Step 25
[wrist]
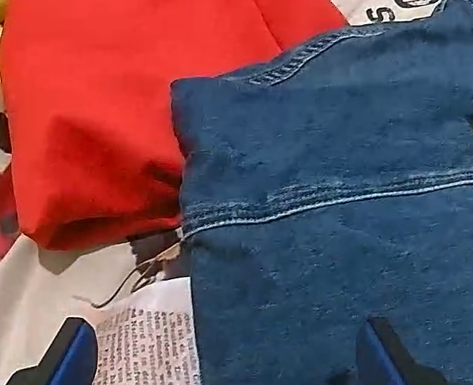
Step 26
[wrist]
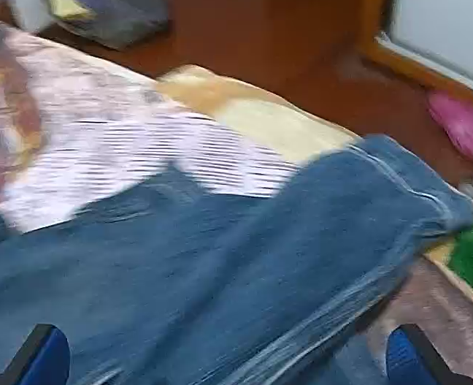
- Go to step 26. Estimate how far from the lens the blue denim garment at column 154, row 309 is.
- Roughly 0.23 m from the viewpoint.
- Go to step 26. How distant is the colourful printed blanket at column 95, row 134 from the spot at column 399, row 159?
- approx 0.25 m
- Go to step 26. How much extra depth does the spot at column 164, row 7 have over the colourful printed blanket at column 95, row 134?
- It's 1.05 m farther away.
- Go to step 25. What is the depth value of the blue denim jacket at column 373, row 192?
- Close to 0.19 m.
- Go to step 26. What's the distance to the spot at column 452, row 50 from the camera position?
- 1.04 m, roughly.
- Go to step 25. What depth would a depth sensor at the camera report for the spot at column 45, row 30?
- The depth is 0.28 m.
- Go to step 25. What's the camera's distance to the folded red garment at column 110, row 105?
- Somewhere near 0.24 m.
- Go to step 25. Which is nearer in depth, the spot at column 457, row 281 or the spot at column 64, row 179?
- The nearer one is the spot at column 457, row 281.
